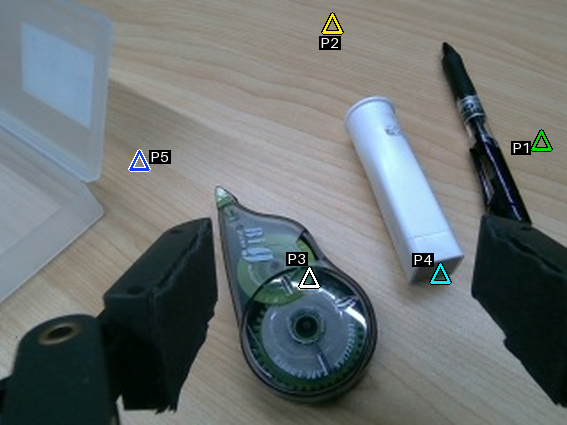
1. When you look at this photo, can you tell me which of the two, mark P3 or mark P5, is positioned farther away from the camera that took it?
Mark P5.
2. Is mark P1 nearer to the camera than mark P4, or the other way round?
Mark P4.
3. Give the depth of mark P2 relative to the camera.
27.1 centimeters.
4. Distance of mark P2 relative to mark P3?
20.3 centimeters.
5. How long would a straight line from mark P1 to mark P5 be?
21.3 centimeters.
